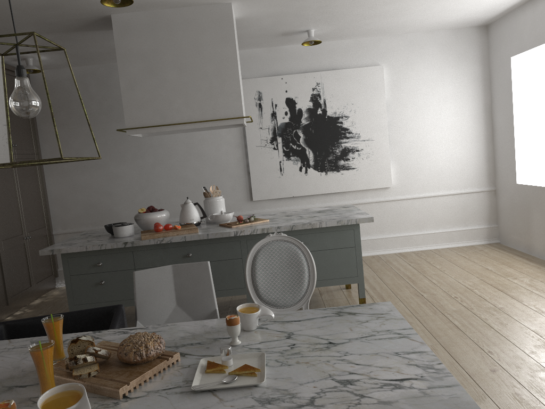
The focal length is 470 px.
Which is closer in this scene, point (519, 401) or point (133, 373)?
point (133, 373)

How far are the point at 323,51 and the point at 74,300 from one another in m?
3.50

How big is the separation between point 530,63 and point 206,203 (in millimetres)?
3502

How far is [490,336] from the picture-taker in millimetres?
2860

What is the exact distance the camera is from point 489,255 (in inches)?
187

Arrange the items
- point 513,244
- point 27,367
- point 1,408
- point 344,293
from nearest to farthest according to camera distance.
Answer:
point 1,408, point 27,367, point 344,293, point 513,244

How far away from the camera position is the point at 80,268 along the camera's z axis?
342cm

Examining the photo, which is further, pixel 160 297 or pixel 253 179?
pixel 253 179

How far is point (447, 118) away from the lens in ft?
17.0

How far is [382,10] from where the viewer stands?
4.12 meters

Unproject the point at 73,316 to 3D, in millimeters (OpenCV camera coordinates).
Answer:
(-924, 521, 2193)

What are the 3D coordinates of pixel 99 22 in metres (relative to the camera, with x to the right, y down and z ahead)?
(-1.34, -1.41, 3.66)

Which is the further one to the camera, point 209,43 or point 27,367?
point 209,43

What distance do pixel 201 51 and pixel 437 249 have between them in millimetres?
3358

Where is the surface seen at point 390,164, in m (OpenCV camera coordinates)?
(1.31, -0.44, 5.23)

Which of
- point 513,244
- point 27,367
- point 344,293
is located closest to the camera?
point 27,367

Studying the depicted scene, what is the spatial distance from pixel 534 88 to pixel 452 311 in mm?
3031

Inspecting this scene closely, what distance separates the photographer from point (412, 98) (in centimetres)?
516

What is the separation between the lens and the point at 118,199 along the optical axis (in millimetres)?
5232

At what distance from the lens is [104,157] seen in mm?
5184

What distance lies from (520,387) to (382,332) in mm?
1122

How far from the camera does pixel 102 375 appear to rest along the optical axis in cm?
143

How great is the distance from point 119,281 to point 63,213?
87.7 inches
